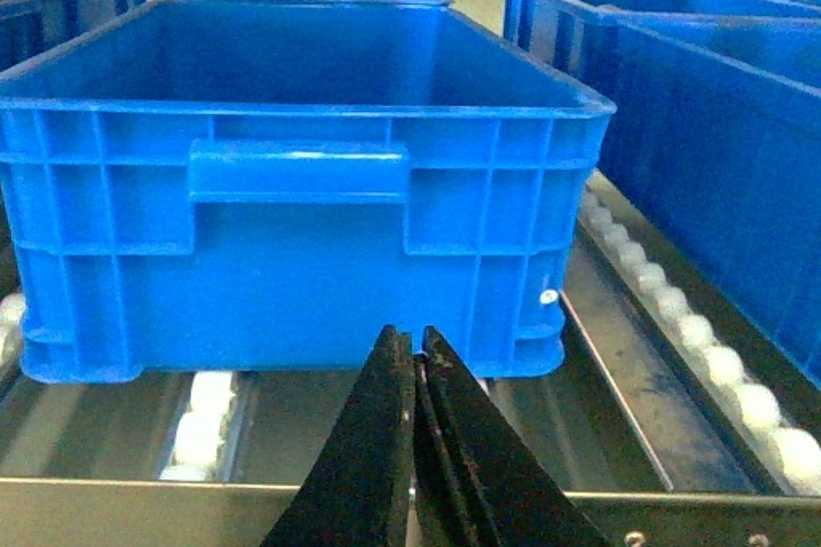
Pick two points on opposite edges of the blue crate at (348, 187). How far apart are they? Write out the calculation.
Real span: about 29.1 cm
Edge pixels: (3, 193), (582, 184)
Apparent span = sqrt((582 - 3)^2 + (193 - 184)^2) = 579 px
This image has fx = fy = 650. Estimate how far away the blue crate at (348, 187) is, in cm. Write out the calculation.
Distance from the camera = focal length * real span / apparent span = 650 * 29.1 / 579 = 32.7 cm
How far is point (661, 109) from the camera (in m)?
0.58
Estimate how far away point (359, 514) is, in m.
0.06
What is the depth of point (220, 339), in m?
0.36
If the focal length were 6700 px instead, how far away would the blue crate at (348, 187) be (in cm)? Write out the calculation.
Distance from the camera = focal length * real span / apparent span = 6700 * 29.1 / 579 = 336.7 cm
